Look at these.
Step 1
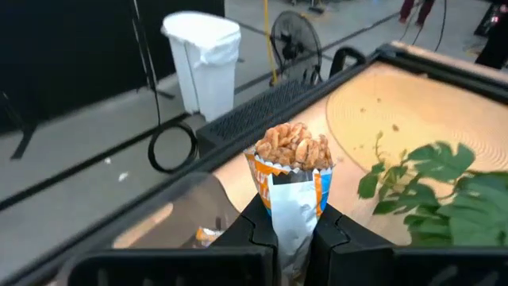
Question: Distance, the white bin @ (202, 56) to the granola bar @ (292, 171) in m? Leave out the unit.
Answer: 1.41

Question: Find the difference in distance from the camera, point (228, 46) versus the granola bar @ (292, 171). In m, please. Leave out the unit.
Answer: 1.34

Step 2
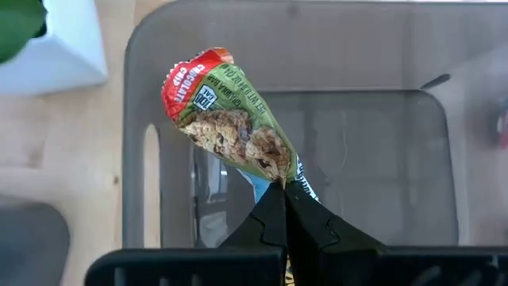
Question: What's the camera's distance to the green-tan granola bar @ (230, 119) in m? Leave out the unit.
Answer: 0.11

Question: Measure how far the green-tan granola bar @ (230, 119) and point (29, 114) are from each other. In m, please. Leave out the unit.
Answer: 0.14

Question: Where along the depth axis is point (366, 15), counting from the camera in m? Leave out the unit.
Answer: 0.18

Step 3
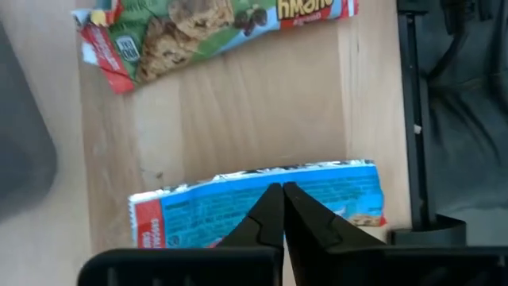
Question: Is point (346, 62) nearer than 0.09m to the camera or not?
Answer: no

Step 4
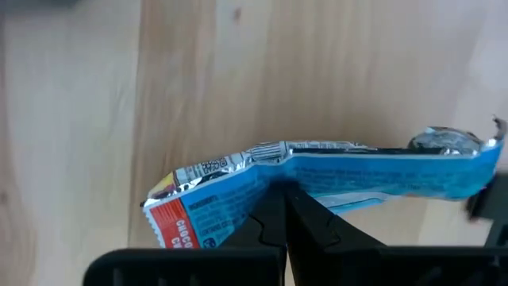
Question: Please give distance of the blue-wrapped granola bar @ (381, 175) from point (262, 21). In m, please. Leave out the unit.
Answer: 0.08

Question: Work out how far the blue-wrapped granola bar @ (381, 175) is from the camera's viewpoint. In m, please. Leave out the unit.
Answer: 0.10

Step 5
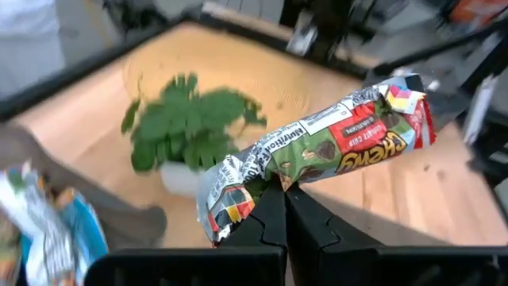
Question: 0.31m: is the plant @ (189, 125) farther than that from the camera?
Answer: no

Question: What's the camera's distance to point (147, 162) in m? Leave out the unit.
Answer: 0.22

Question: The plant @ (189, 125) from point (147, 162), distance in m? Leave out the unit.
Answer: 0.05

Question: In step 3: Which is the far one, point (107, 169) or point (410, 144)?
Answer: point (410, 144)

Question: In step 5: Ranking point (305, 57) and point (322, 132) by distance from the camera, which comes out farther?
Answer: point (305, 57)

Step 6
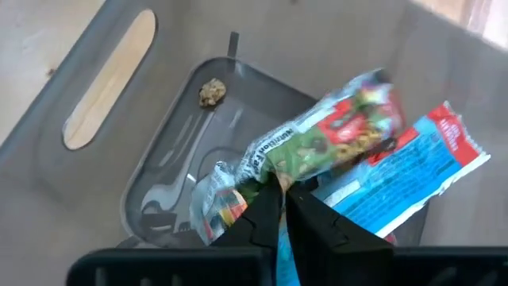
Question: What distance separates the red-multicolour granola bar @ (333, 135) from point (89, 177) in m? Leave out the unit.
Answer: 0.13

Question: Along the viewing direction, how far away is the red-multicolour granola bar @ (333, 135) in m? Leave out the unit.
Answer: 0.11

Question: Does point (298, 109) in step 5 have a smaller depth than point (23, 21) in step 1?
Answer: yes

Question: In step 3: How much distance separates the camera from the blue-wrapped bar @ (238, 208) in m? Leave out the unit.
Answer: 0.13

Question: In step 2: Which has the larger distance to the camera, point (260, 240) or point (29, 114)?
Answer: point (29, 114)

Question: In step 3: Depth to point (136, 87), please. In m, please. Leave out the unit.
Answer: 0.13

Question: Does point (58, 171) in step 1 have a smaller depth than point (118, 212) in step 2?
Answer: no

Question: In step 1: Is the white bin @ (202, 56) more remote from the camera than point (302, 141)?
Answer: yes

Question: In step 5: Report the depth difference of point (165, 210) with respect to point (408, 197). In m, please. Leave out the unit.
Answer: -0.10

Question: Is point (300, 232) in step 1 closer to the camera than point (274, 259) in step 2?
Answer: no

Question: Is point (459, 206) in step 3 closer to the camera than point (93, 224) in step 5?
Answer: yes

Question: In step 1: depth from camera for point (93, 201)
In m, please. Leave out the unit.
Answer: 1.31

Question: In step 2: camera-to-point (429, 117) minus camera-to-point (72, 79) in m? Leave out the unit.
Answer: 0.04

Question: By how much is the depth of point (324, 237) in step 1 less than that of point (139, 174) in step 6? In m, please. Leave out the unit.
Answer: 0.08

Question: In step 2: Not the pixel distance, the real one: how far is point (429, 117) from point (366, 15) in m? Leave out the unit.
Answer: 0.09

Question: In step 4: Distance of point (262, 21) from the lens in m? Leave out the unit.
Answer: 0.10

